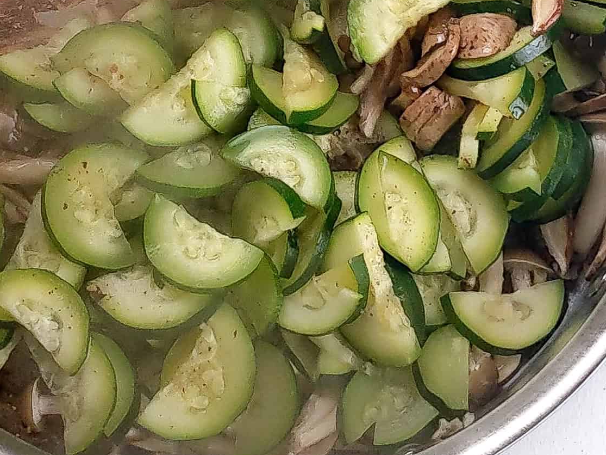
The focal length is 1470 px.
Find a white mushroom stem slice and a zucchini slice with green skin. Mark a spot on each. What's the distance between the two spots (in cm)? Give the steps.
White mushroom stem slice: pixel (594, 198), depth ≈ 53.3 cm
Zucchini slice with green skin: pixel (382, 299), depth ≈ 50.4 cm
Difference across the image ≈ 8.5 cm
Depth difference = 53.3 - 50.4 = 2.9 cm
Total distance = √(difference across the image² + depth difference²) = √(8.5² + 2.9²) = 9.0 cm
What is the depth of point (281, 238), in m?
0.508
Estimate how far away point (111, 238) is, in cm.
51.1
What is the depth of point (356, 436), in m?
0.513
